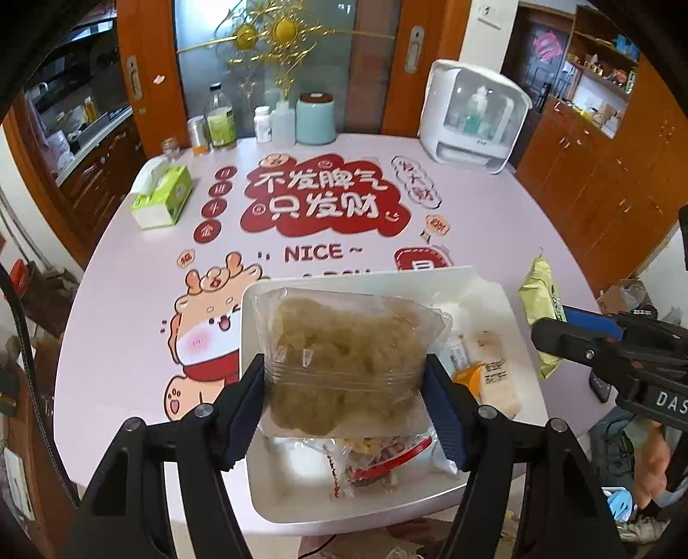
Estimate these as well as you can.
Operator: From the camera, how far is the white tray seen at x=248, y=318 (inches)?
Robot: 10.6 inches.
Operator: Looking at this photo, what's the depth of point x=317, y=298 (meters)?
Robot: 0.104 meters.
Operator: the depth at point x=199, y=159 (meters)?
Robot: 0.581 meters.
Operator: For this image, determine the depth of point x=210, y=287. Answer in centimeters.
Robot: 37.0 centimeters.
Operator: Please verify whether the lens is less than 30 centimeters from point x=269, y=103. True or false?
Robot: False.
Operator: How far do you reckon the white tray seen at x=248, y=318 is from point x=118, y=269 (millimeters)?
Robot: 353 millimeters.
